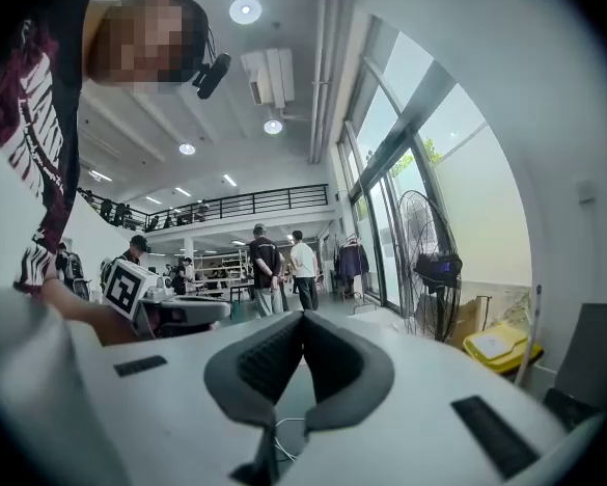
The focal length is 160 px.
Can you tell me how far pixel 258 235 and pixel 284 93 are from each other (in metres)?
3.579

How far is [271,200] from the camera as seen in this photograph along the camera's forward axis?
5.087m

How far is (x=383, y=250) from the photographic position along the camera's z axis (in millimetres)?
2698

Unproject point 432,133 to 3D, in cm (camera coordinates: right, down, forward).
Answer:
(138.3, -114.9, 116.1)

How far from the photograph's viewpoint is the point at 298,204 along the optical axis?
5078 mm

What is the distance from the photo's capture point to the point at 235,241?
17.589ft

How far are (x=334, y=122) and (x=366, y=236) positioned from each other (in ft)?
9.819

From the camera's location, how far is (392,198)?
213.2 cm

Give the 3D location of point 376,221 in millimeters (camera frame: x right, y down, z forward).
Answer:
(1402, -401, 2839)

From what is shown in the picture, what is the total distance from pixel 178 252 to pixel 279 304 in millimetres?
5413

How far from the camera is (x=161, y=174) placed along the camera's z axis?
4437 mm

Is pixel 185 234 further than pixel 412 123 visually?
Yes

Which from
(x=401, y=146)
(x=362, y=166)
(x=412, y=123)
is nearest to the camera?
(x=412, y=123)

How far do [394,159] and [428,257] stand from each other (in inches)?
76.40

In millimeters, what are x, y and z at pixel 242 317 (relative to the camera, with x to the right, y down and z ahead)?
(-1336, 1642, 3152)

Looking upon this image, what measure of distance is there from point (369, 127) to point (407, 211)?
5.859 feet

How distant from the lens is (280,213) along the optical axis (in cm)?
483.3

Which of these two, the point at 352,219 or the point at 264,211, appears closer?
the point at 352,219

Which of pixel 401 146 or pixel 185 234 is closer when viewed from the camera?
pixel 401 146

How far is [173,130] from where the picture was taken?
335.8 cm

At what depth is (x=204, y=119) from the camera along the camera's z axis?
3.434 m

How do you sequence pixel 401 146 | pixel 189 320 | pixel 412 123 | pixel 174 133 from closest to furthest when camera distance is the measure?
pixel 189 320 → pixel 412 123 → pixel 401 146 → pixel 174 133

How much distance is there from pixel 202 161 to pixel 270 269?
5200 mm
